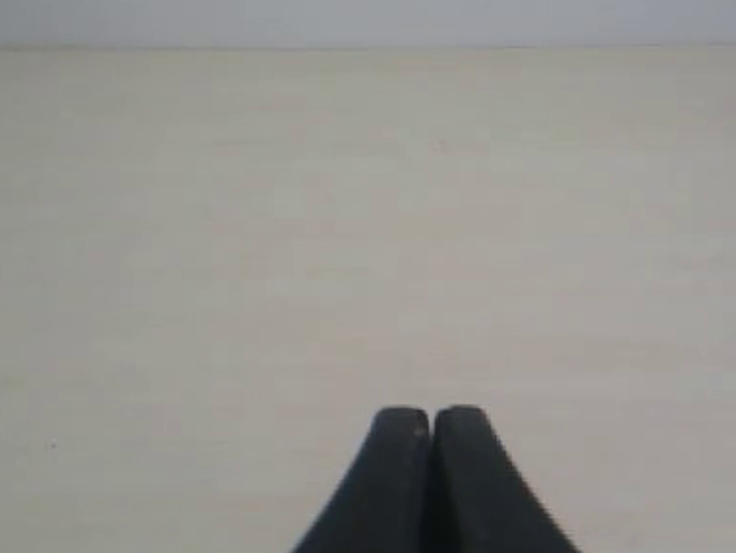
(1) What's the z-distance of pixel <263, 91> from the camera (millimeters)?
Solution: roughly 627 mm
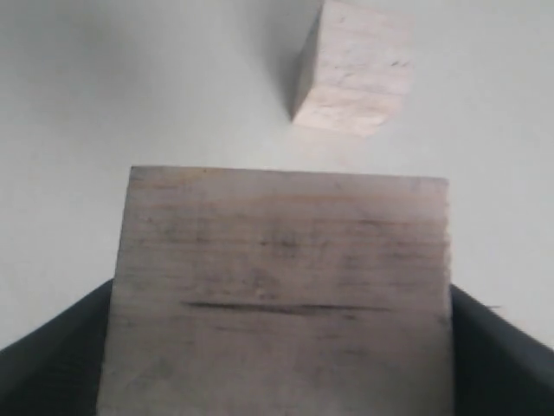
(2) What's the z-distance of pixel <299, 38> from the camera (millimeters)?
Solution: roughly 336 mm
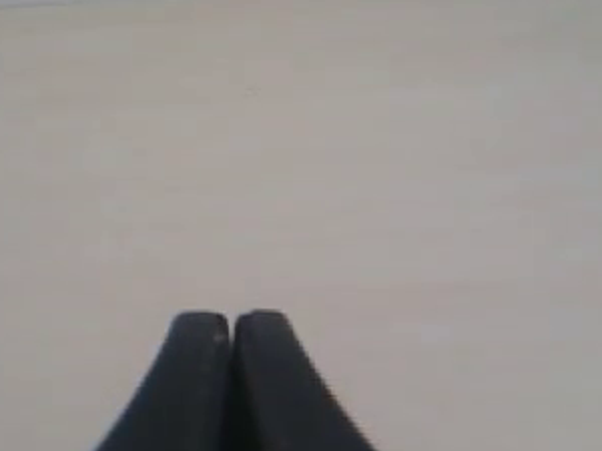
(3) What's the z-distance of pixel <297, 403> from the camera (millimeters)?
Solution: roughly 95 mm
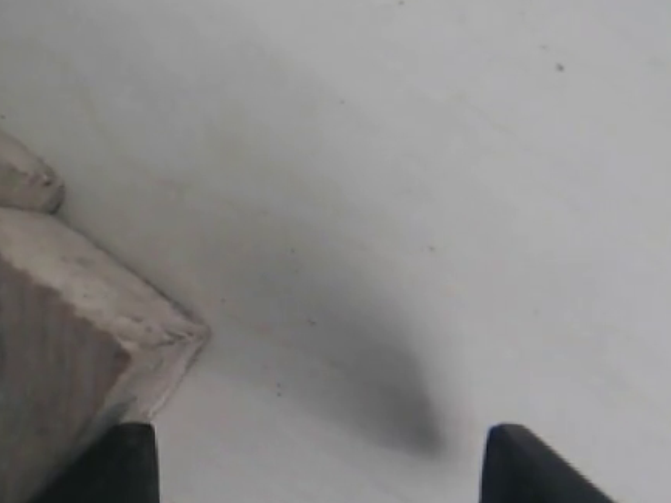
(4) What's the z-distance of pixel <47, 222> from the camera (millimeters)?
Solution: roughly 138 mm
